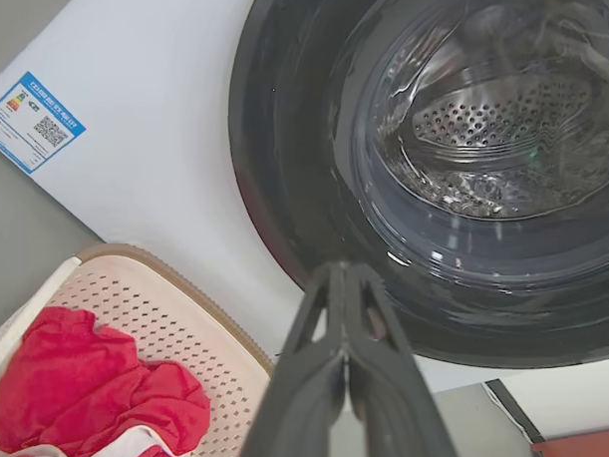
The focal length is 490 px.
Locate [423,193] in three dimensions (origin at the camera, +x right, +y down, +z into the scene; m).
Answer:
(0.120, -0.036, 0.497)

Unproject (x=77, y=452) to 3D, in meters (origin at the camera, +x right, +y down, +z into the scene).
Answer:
(-0.199, 0.196, 0.452)

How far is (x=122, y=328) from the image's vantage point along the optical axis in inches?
21.66

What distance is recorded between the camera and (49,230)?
57.9cm

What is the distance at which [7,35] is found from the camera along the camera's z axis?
2.038 ft

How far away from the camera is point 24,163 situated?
21.87 inches

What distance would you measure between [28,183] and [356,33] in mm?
426

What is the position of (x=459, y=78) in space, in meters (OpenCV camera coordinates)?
(0.133, -0.129, 0.408)

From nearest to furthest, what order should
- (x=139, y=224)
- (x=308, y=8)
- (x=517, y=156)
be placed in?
(x=308, y=8), (x=517, y=156), (x=139, y=224)

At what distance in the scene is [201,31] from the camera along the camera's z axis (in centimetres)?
39.3

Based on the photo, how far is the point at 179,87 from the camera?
1.433 feet

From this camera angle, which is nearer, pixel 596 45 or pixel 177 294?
pixel 596 45

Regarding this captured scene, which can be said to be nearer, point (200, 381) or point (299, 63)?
point (299, 63)

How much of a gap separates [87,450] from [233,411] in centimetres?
17.1

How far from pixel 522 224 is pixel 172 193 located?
37.0 centimetres

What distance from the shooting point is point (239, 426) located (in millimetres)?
577

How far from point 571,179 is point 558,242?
0.070 m

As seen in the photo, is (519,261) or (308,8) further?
(519,261)

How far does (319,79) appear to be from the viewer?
385mm

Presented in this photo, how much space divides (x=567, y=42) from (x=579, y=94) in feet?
0.180

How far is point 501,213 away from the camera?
50.2cm

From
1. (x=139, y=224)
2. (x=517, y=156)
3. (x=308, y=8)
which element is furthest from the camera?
(x=139, y=224)

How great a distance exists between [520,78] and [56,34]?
15.85 inches
